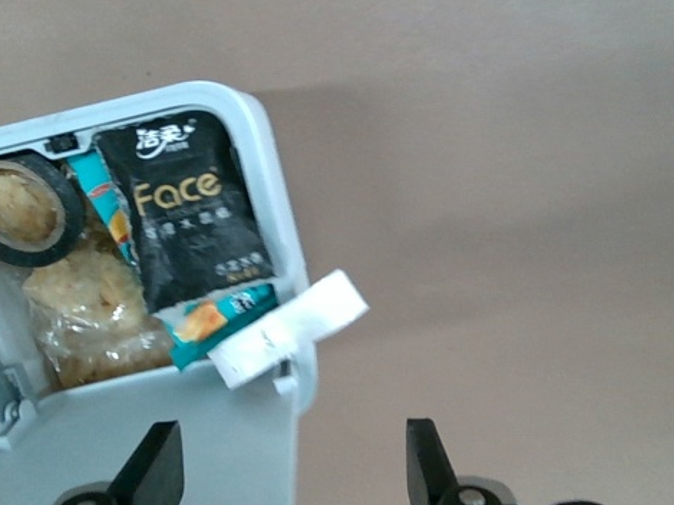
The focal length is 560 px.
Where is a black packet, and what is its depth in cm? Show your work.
Location: (172, 165)
Endpoints: (156, 119), (211, 291)
Apparent size = √((211 - 156)² + (291 - 119)²) = 181 px
Actual size ≈ 6.7 cm
Depth = focal length × actual size / apparent size = 560 × 6.7 / 181 = 20.7 cm
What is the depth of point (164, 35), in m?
0.312
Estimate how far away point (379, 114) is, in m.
0.326
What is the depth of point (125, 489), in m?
0.119
